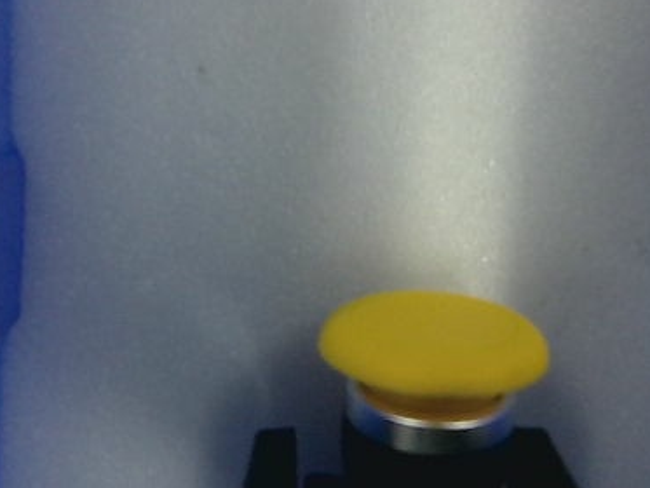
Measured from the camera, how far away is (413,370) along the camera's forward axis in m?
0.140

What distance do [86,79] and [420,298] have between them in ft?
0.260

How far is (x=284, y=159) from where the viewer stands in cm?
16.1

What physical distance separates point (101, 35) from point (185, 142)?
2.6 centimetres

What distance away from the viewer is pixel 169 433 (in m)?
0.173

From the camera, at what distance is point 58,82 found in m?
0.156

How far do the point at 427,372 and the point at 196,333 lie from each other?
5.3 cm

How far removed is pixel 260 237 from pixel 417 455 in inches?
2.12

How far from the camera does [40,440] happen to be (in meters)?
0.173

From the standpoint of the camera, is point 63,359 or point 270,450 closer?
point 270,450

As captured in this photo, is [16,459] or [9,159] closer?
[9,159]

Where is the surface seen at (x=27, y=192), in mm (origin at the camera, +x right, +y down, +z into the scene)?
(-59, -10, 161)

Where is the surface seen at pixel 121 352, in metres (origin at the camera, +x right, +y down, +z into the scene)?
(-0.042, 0.022, 0.169)

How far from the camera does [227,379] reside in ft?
0.559

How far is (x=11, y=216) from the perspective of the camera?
15.6 cm

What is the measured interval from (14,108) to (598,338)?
0.416ft

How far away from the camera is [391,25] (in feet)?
0.508

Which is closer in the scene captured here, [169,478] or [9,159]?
[9,159]

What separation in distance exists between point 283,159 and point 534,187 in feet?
0.168

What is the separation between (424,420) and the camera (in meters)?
0.135

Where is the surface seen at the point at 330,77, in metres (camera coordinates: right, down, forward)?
(0.001, -0.033, 0.157)
